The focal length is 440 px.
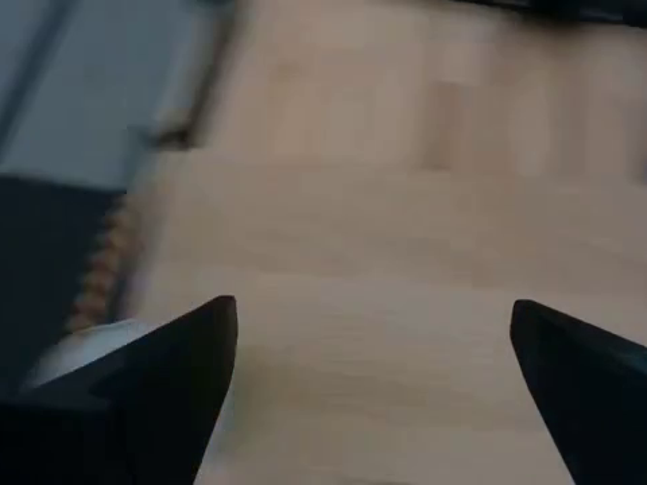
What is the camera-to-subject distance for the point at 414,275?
0.276 metres

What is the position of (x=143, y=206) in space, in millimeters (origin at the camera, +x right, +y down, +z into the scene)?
(-120, -24, 297)

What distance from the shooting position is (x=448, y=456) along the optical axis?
0.799 feet

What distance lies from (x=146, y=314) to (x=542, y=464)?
251 millimetres

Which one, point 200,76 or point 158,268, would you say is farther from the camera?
point 200,76

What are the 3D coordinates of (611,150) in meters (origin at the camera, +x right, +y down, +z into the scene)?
(0.312, -0.100, 0.455)

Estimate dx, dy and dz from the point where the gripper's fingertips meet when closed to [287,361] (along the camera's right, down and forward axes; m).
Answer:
(-0.037, 0.052, 0.154)

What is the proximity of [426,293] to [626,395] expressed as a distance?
0.204 m

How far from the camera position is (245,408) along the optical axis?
0.839ft

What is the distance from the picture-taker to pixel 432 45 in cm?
50.2

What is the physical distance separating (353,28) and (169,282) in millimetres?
386

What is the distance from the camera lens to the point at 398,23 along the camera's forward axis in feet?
1.684

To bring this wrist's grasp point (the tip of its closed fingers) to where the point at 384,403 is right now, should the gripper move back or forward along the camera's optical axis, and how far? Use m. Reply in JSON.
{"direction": "forward", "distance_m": 0.145}

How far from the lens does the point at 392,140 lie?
1.535 feet

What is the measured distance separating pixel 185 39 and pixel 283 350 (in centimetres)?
41.6

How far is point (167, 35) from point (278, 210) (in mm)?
355

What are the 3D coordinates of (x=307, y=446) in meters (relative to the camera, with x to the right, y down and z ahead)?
(-0.009, 0.117, 0.249)

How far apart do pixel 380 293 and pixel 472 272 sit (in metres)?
0.060

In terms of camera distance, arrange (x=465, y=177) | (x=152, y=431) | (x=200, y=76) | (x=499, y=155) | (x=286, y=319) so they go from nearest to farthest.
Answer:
1. (x=152, y=431)
2. (x=286, y=319)
3. (x=465, y=177)
4. (x=499, y=155)
5. (x=200, y=76)

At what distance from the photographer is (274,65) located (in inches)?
19.82

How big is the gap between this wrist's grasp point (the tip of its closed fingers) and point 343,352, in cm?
16.1

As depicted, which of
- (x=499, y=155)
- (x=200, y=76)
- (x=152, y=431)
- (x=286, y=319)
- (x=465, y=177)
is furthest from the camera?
(x=200, y=76)

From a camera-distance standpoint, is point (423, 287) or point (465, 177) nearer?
point (423, 287)

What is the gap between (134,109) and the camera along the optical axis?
1.621ft

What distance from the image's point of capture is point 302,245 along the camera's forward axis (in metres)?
0.285

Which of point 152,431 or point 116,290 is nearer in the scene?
point 152,431

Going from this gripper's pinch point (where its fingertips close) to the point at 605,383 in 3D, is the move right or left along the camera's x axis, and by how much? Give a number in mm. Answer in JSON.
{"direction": "right", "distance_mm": 34}
